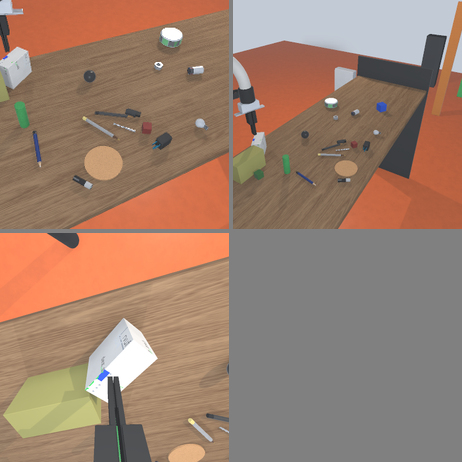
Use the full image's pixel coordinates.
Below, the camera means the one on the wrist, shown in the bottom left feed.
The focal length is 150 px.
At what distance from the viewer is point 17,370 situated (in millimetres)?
277

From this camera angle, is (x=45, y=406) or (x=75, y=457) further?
(x=75, y=457)

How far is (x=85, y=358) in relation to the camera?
0.905 ft

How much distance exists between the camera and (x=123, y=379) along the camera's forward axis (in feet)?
0.64

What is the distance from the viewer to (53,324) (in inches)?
9.51

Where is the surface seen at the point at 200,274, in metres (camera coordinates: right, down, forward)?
(0.121, -0.104, 0.226)

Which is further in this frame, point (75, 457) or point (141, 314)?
point (75, 457)

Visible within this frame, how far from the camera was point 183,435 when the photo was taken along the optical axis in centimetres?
40.5

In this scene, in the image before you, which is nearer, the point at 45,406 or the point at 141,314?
the point at 45,406

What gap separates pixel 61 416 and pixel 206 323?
0.27 m

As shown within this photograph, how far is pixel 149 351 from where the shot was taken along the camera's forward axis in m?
0.18

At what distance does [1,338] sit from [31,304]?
97.3cm

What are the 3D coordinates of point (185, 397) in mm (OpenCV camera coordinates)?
(152, 108, 341)

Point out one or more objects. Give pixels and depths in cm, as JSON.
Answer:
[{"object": "pen", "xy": [225, 419], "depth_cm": 37.0}, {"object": "pencil", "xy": [200, 429], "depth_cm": 38.1}, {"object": "coaster", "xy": [186, 453], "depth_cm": 43.7}, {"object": "box", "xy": [118, 359], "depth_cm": 18.1}, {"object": "block", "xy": [54, 403], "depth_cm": 20.7}]

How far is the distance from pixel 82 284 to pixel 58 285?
17.3cm

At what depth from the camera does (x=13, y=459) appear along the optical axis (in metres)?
0.41

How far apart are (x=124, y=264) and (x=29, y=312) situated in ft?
2.51

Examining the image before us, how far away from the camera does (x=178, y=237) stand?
973mm
